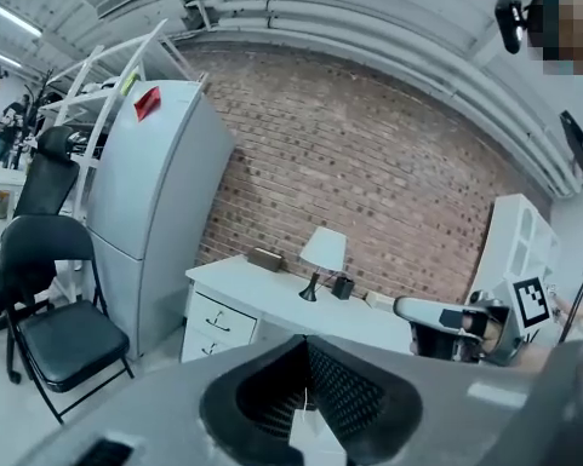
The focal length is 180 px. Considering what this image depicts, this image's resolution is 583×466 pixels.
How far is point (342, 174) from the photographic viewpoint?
4.014ft

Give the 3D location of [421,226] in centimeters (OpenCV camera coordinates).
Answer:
(95.8, -5.8, 117.1)

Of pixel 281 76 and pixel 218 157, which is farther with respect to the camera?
pixel 281 76

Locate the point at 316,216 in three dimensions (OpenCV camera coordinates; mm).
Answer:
(173, -118, 1240)

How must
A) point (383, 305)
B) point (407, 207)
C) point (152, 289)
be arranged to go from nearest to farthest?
point (152, 289), point (383, 305), point (407, 207)

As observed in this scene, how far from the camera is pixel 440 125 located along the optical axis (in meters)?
1.147

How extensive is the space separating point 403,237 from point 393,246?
0.099 metres

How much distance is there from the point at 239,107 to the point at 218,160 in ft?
1.843

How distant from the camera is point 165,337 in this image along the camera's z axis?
104.8 centimetres

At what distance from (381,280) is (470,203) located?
104.2cm

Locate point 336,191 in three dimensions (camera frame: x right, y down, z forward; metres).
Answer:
(0.306, -0.288, 1.228)

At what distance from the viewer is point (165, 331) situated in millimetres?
1042

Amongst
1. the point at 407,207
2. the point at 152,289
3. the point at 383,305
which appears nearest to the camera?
the point at 152,289

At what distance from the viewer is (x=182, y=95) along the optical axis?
0.671m

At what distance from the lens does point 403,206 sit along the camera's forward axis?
1184 millimetres

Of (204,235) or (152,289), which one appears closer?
(152,289)

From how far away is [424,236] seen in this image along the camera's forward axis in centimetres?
116.8

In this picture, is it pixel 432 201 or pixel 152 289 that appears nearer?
pixel 152 289

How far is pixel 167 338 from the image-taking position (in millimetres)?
1067

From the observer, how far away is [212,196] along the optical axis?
1.208m

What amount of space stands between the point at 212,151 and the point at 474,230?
2.048 m

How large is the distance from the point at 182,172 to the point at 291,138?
78.0cm

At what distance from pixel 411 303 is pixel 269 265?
103.1 cm
